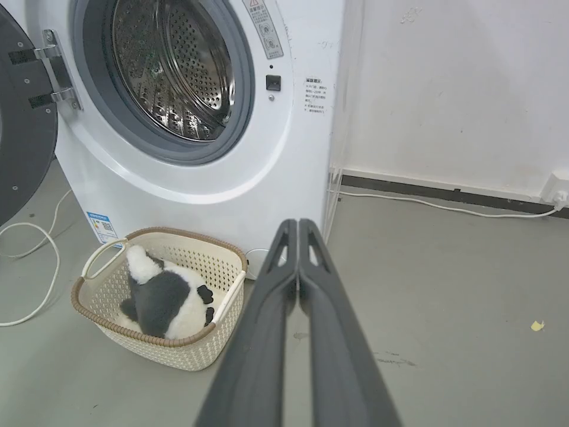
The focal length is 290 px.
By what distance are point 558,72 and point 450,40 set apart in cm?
29.5

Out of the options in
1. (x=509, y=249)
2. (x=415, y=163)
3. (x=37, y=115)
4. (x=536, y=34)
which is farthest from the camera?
(x=415, y=163)

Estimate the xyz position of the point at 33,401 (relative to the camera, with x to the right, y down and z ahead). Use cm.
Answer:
(-45.8, 34.4, 51.6)

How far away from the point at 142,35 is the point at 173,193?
0.338 meters

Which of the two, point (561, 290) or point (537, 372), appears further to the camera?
point (561, 290)

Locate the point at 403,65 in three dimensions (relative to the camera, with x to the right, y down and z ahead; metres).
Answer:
(0.334, -0.418, 0.801)

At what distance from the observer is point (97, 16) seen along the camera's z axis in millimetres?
482

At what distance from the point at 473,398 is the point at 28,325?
93.2 cm

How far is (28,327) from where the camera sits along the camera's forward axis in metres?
0.633

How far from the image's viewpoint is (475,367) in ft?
1.842

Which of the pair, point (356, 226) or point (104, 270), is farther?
point (356, 226)

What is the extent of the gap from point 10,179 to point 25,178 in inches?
0.90

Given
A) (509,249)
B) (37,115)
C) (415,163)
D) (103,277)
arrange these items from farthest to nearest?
(415,163) → (509,249) → (103,277) → (37,115)

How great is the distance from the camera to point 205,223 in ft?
2.050

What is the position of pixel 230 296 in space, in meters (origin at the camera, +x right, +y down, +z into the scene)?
(-0.092, 0.140, 0.497)

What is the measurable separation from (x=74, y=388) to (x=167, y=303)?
234mm

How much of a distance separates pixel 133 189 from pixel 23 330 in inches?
15.59

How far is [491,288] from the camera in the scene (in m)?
0.711

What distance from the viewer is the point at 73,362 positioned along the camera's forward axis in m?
0.575

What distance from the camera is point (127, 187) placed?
62.8 cm

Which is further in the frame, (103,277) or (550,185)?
(550,185)

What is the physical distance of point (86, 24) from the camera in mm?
471

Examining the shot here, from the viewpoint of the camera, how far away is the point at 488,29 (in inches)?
27.54
